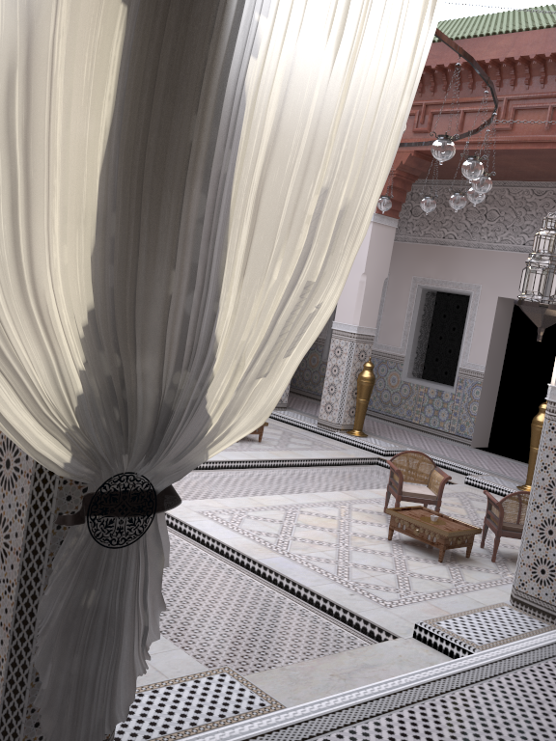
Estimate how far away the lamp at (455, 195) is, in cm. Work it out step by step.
Edges: (462, 151), (463, 210)
Real size ≈ 27.1 cm
Apparent size = √((463 − 462)² + (210 − 151)²) = 59 px
Focal length ≈ 860 px
Distance from the camera = focal length × real size ÷ apparent size = 860 × 27.1 ÷ 59 = 395.0 cm
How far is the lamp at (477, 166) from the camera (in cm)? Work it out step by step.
Edges: (485, 128), (485, 199)
Real size ≈ 29.7 cm
Apparent size = 199 − 128 = 71 px
Distance from the camera = focal length × real size ÷ apparent size = 860 × 29.7 ÷ 71 = 359.7 cm
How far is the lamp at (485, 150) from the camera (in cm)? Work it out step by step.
Edges: (494, 112), (482, 196)
Real size ≈ 32.5 cm
Apparent size = √((494 − 482)² + (196 − 112)²) = 85 px
Distance from the camera = focal length × real size ÷ apparent size = 860 × 32.5 ÷ 85 = 328.8 cm
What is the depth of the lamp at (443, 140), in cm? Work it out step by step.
Edges: (455, 64), (448, 160)
Real size ≈ 30.9 cm
Apparent size = √((455 − 448)² + (160 − 64)²) = 96 px
Distance from the camera = focal length × real size ÷ apparent size = 860 × 30.9 ÷ 96 = 276.8 cm
